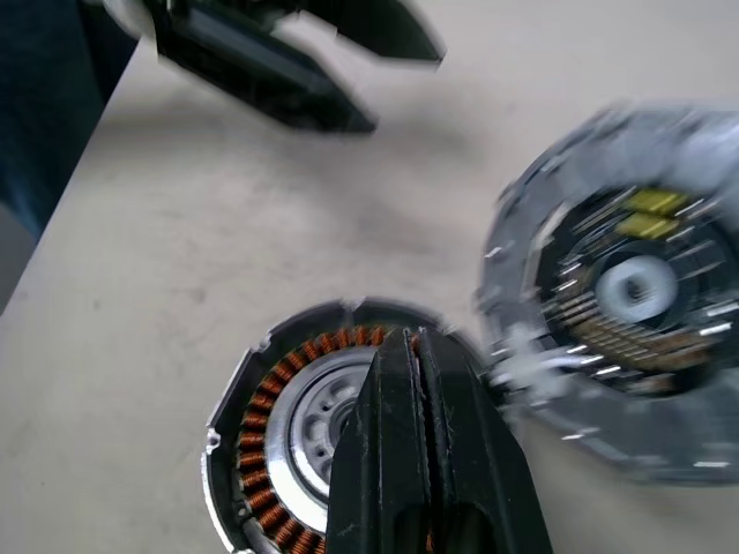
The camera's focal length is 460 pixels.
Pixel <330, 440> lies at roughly 0.139 m from the camera.
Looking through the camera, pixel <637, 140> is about 0.103 m away.
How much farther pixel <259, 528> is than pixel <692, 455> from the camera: 0.031 m.
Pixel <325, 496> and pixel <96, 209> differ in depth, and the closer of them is pixel <325, 496>.
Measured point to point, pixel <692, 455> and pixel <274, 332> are 0.118 m apart.
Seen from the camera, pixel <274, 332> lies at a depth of 0.154 m.
